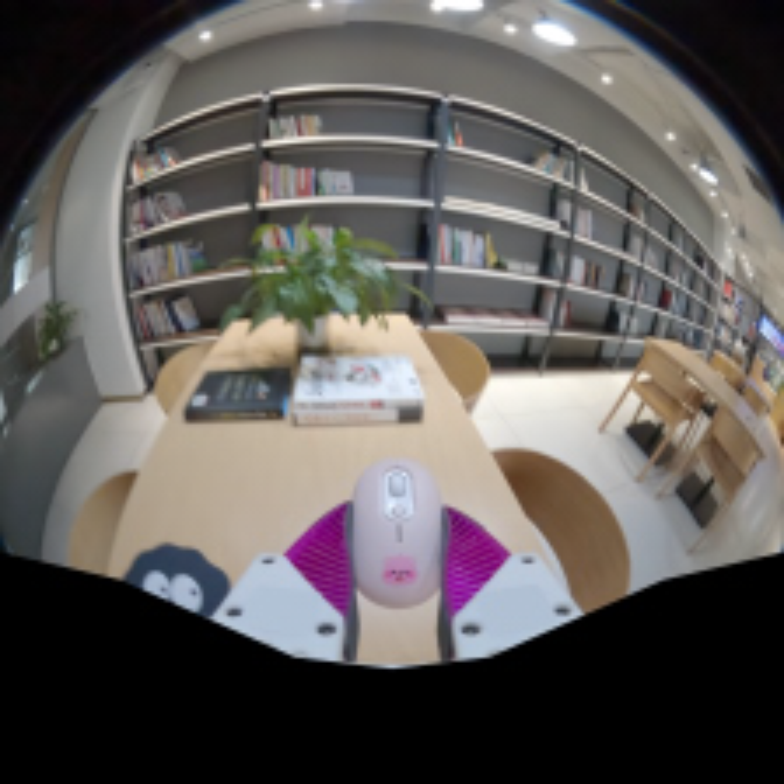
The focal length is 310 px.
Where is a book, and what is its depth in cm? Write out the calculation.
Location: (390, 379)
Edges: (295, 383), (418, 383)
Size in pixels = 418 − 295 = 123 px
Actual size ≈ 26.8 cm
Distance from the camera = focal length × actual size / size in pixels = 310 × 26.8 / 123 = 67.5 cm
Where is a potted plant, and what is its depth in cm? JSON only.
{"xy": [348, 267], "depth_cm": 70.3}
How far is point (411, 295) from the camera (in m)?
2.188
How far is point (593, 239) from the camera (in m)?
2.112
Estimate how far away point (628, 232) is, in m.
2.034
